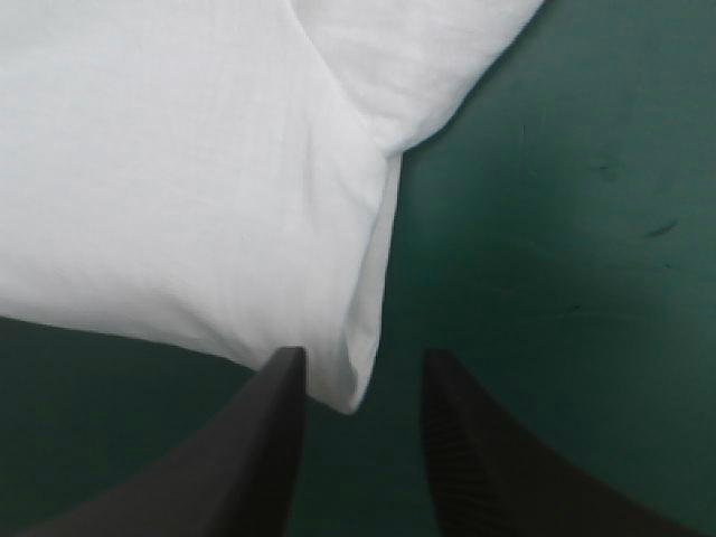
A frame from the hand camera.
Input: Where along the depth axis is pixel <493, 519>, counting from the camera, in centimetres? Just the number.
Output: 6.6
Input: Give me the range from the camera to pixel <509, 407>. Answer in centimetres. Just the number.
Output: 17.0
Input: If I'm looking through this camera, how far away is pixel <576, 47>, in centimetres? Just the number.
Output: 15.1
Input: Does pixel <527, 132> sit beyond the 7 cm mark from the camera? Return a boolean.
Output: True
